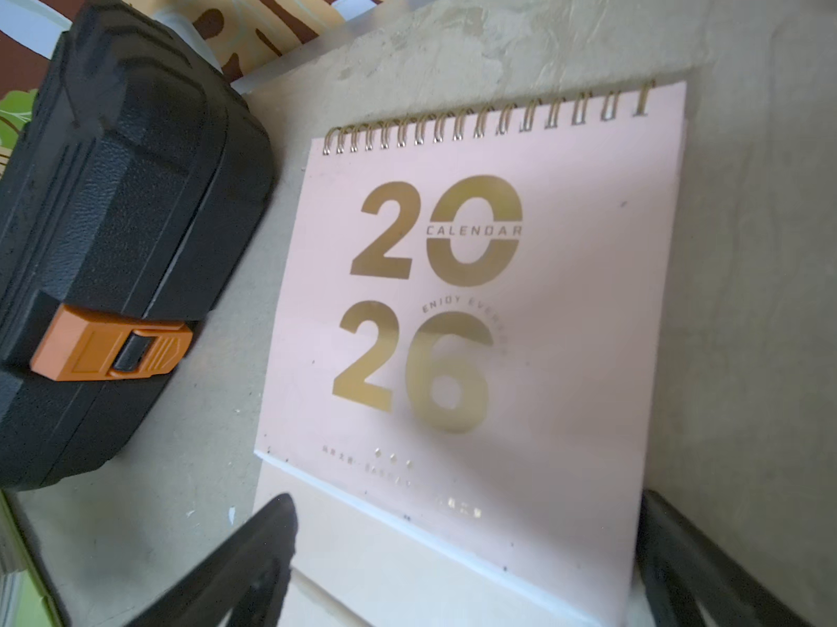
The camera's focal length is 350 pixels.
how far sideways is the black case at pixel (x=128, y=205) from the tool tip
Use mm. Answer: 147 mm left
Is the pale pink calendar at pixel (x=466, y=327) less than 30 mm away from the gripper tips or not? Answer: Nope
In the direction the gripper is pointing, how far off is the black case at pixel (x=128, y=205) in mm? Answer: Approx. 92 mm
